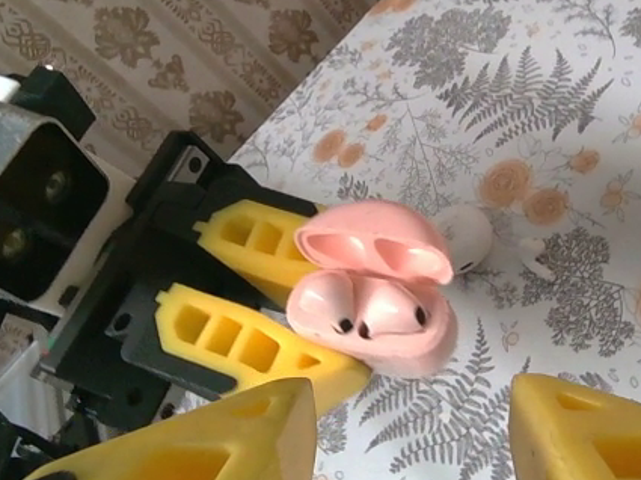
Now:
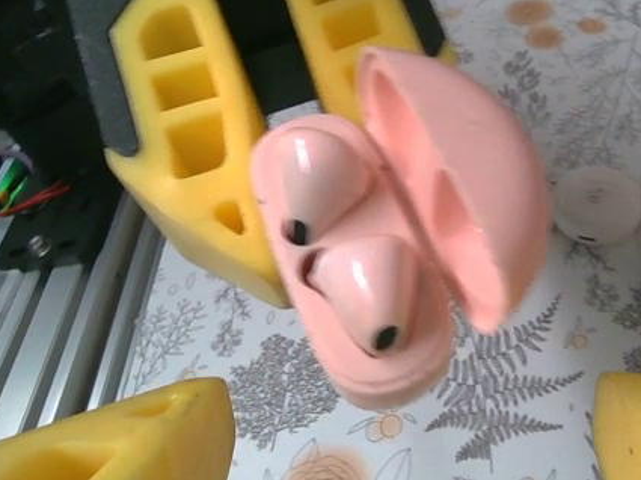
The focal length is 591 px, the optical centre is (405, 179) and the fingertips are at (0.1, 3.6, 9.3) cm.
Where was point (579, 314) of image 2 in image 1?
[500, 320]
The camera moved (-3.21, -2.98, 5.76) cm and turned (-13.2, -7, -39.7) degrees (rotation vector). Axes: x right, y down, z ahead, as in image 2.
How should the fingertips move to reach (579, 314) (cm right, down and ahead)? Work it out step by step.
In image 1: (500, 320)
Lens distortion: small
Corrected for the turn = (500, 320) rotated by (13.2, 7, 39.7) degrees = (499, 244)
Shift in x = 499 - 579 = -80 px
Pixels from centre = 499 - 405 = 94 px
Depth = (focal length × move right - pixels from centre × move ahead) / shift = (591 × (-3.21) - 94 × 5.76) / (-80) = (-1897.11 - 541.44) / (-80) = -2438.55 / (-80) = 30.5 cm
Right of the camera = (x - centre x) × depth / focal length = (579 - 405) × 30.5 / 591 = 9.0 cm
Down from the camera = (y - centre y) × depth / focal length = (314 - 179) × 30.5 / 591 = 7.0 cm
Offset = (right, down, depth) - fingertips = (9.0, 7.0, 30.5) - (0.1, 3.6, 9.3) = (8.9, 3.4, 21.2) cm
Between the fingers? no
